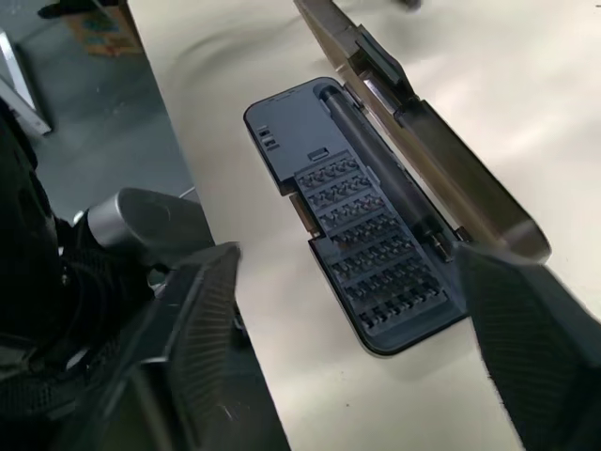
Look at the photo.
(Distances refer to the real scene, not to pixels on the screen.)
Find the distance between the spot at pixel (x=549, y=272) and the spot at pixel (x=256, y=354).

6.8 inches

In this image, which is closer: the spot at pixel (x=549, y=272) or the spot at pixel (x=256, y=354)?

the spot at pixel (x=549, y=272)

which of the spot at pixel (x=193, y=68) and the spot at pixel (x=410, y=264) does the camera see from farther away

the spot at pixel (x=193, y=68)

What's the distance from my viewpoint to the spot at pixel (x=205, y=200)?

10.5 inches

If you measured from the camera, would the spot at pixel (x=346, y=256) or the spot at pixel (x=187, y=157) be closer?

the spot at pixel (x=346, y=256)

